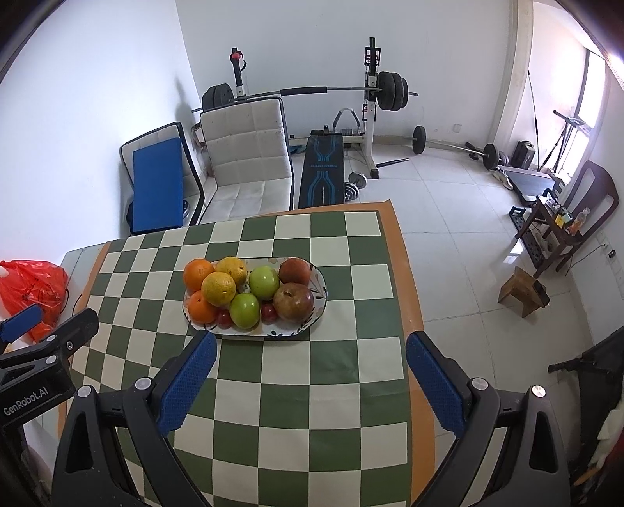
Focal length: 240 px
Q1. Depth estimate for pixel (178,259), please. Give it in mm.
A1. Approx. 502 millimetres.

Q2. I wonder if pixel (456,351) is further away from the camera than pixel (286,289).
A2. Yes.

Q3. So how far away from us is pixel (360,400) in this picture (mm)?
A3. Approx. 321 millimetres.

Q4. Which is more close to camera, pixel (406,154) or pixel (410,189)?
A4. Pixel (410,189).

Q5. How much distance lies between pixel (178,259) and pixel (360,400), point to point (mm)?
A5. Approx. 479 millimetres.

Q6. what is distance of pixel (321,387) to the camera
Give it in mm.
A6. Approx. 339 millimetres.

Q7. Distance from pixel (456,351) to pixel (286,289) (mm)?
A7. Approx. 1048 millimetres.

